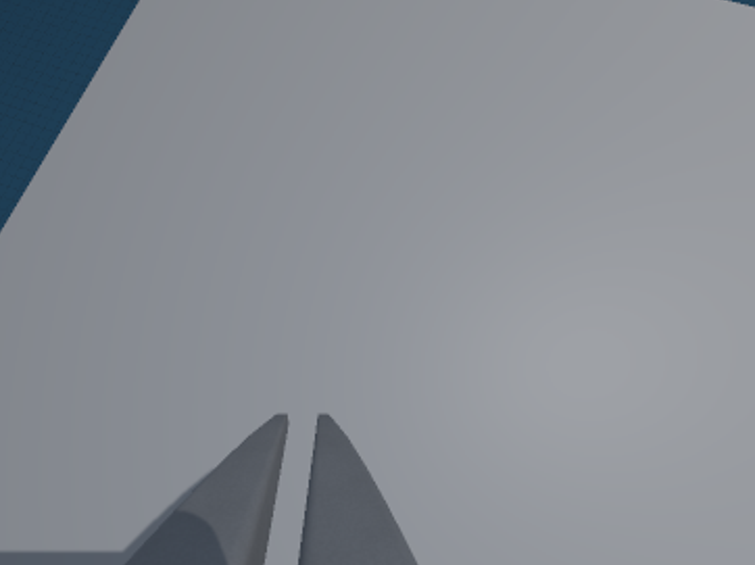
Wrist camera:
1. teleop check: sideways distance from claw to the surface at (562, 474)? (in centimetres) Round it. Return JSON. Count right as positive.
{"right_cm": 11}
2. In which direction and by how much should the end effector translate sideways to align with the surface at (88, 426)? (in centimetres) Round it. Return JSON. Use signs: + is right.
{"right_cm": -11}
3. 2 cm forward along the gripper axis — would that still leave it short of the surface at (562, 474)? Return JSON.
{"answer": true}
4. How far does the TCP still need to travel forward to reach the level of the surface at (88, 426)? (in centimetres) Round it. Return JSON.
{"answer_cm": 6}
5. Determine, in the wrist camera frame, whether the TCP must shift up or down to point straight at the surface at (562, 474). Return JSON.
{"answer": "down"}
